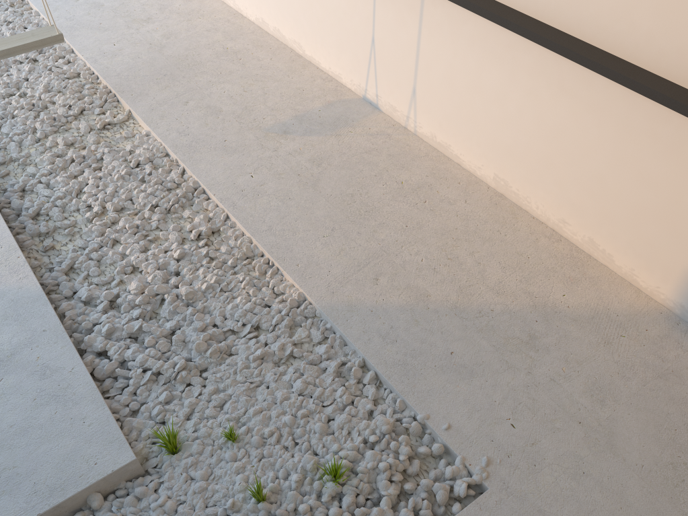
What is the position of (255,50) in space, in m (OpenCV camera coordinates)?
(-0.55, -1.27, 3.81)

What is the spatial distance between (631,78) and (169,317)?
1808 mm

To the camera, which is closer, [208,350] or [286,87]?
[208,350]

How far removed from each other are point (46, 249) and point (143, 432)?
1.10 meters

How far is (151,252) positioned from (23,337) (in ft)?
2.09

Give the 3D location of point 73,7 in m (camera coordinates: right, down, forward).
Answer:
(-1.86, -1.71, 4.26)

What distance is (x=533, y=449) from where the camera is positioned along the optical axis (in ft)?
6.10

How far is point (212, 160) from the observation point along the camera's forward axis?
2990mm

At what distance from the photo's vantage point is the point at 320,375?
2116mm

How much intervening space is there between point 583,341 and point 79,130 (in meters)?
2.75

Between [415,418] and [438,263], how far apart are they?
28.5 inches

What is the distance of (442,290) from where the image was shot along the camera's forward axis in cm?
236

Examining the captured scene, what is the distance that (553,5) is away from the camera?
217cm

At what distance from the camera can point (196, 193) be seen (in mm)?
2838

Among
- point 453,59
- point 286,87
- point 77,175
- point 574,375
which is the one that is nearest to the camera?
point 574,375

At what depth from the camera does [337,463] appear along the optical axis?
5.97ft

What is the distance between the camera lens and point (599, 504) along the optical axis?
1.73 meters

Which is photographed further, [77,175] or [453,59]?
[77,175]

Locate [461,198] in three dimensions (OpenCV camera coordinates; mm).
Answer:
(541, -269, 2769)

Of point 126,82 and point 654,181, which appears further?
point 126,82

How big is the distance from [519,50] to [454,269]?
879 mm

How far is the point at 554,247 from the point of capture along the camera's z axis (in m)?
2.53

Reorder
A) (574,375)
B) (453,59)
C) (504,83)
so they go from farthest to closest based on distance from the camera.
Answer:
1. (453,59)
2. (504,83)
3. (574,375)
